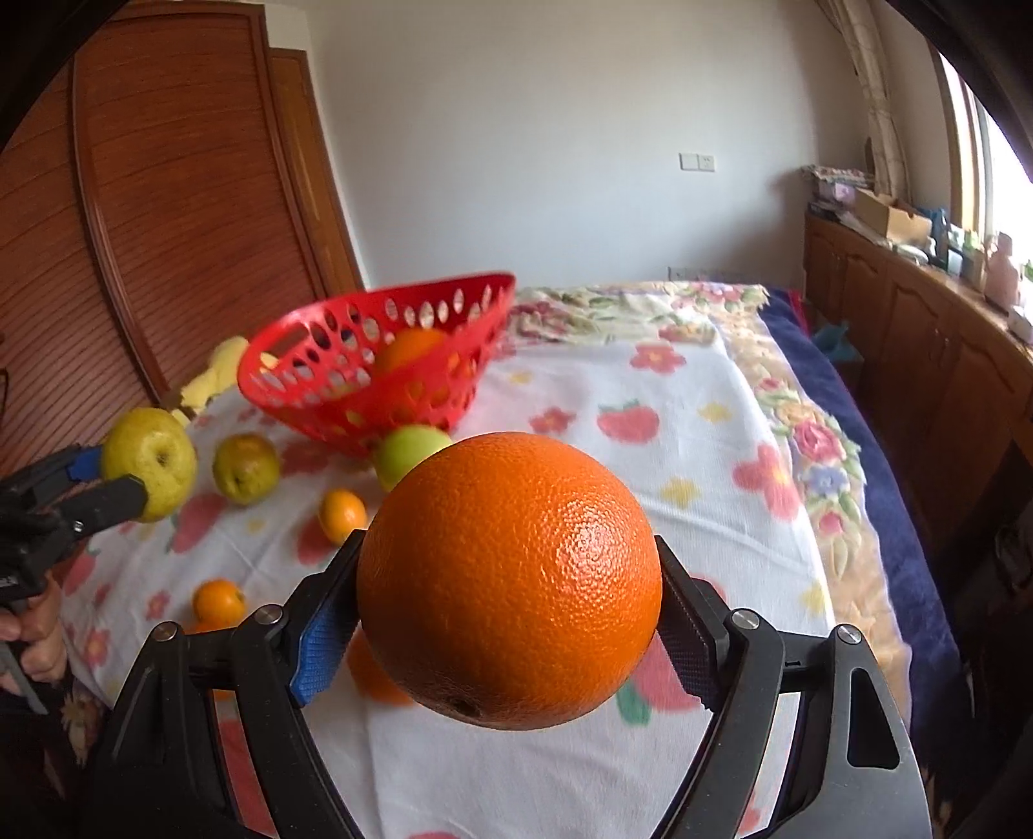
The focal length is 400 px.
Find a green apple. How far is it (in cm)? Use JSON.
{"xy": [407, 446], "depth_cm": 24.0}
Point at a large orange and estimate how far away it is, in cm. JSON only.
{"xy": [511, 563], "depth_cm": 6.4}
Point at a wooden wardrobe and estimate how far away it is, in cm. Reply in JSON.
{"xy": [210, 228], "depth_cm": 76.3}
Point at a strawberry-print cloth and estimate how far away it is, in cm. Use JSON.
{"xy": [669, 412], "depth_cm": 29.3}
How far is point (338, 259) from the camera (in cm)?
202.5
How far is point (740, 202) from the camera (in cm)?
146.5
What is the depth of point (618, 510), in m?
0.08
